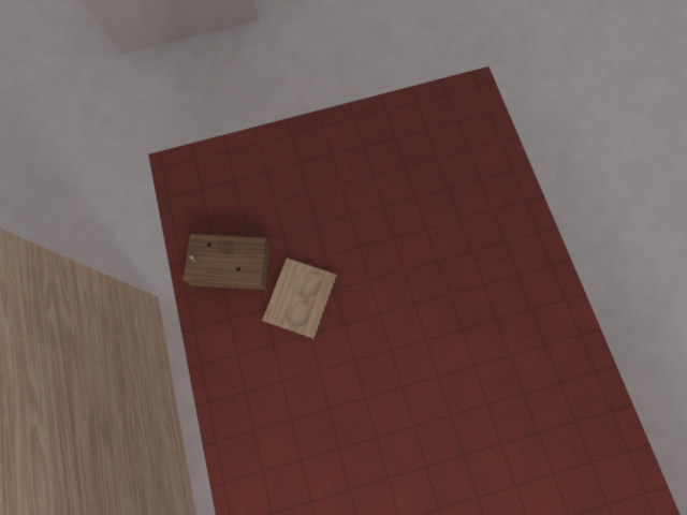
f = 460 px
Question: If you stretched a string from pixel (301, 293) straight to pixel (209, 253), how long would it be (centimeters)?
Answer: 14.1

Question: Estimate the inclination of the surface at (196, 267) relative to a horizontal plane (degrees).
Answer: 0

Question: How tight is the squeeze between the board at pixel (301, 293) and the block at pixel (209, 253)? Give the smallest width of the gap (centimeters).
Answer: 1.4

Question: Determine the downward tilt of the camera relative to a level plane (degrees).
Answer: 75

